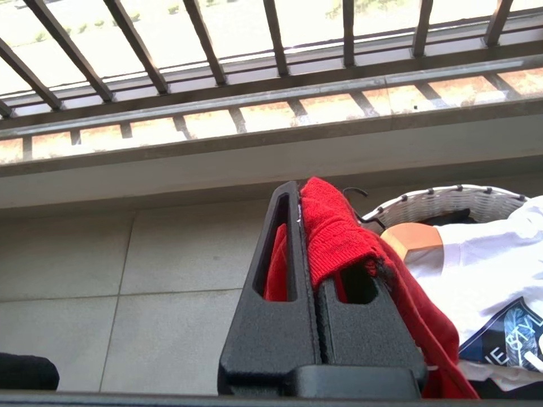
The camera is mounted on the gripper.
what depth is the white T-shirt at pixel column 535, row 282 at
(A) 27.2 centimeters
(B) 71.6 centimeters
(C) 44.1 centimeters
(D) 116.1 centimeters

C

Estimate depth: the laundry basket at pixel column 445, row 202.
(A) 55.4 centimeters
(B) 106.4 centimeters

A

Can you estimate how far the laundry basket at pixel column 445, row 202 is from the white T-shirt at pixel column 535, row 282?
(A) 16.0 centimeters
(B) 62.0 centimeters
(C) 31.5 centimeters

A

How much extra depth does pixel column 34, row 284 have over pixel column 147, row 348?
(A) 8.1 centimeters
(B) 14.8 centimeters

B

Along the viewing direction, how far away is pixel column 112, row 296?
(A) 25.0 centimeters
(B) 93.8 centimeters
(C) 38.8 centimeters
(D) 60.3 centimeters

B

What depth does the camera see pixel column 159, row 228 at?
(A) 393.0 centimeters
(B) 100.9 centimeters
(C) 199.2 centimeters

B

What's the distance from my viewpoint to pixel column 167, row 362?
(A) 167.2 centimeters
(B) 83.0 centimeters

B

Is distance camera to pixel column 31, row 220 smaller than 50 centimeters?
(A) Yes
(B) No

B

